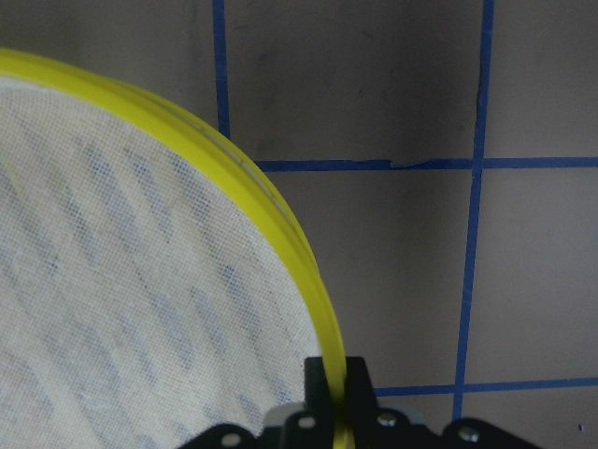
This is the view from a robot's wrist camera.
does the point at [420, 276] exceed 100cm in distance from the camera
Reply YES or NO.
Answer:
NO
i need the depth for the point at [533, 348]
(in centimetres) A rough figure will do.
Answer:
Roughly 45cm from the viewpoint.
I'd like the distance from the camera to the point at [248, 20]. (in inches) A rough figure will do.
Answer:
It's roughly 14in from the lens.
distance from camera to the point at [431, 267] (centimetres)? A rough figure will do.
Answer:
About 43cm from the camera.
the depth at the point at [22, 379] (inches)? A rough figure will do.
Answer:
Roughly 7in from the viewpoint.
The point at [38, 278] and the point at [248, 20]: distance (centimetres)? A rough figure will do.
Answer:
Around 28cm.
